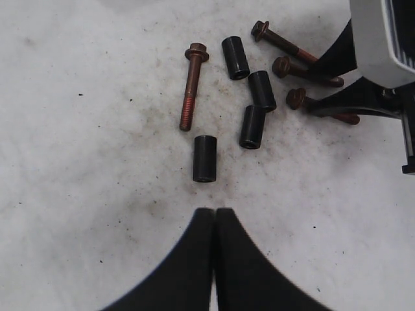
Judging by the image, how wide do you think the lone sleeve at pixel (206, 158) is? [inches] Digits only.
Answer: 0.7
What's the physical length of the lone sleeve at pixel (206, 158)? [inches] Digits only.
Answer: 1.4
